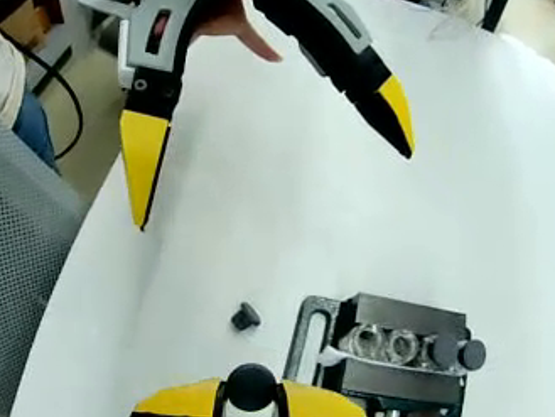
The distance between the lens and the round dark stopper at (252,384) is 0.116 m.
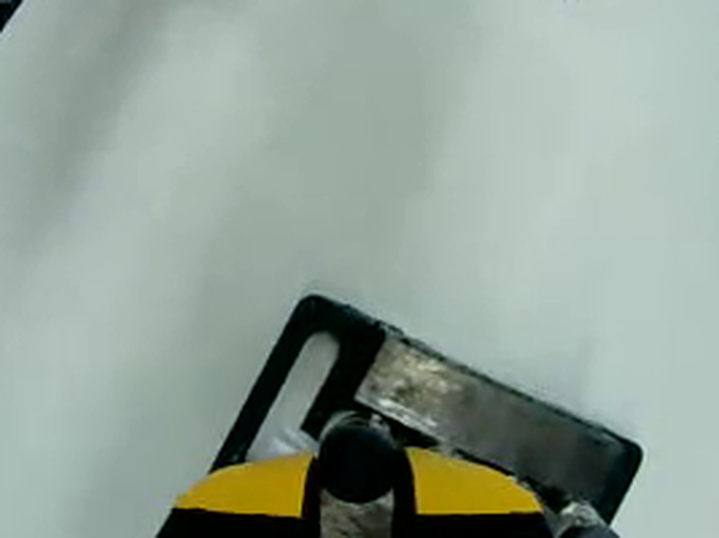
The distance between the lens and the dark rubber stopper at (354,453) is 0.123 m.
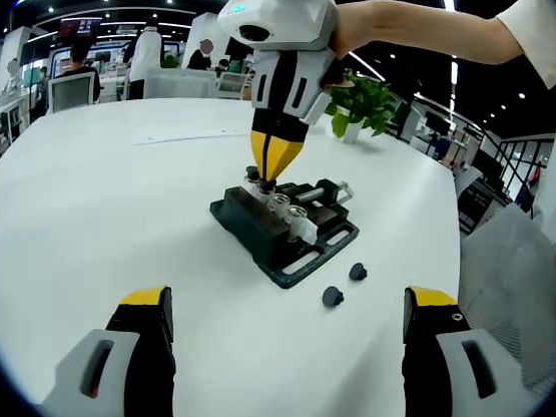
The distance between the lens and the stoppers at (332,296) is 0.168 m.
